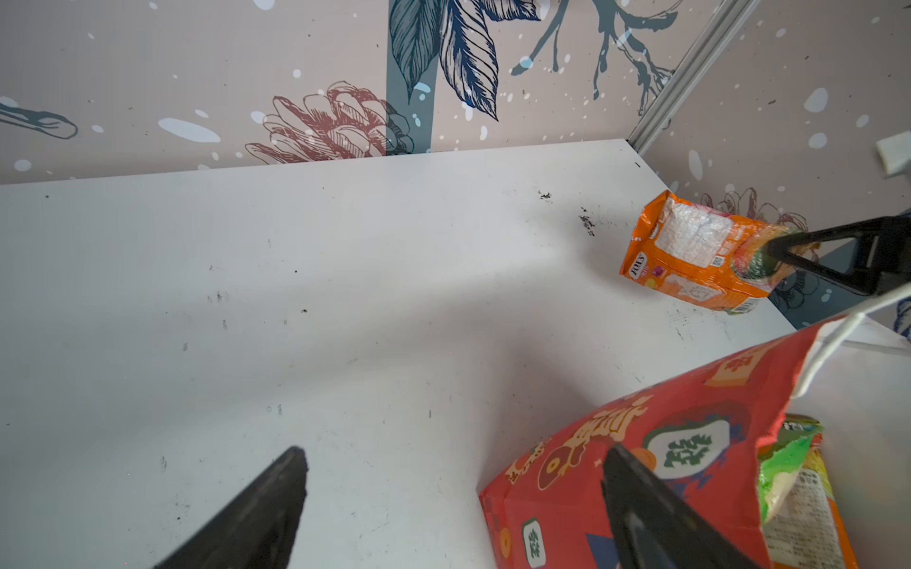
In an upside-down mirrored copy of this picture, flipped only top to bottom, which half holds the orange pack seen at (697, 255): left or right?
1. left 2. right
2
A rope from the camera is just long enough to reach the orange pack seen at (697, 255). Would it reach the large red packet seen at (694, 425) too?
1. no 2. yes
2
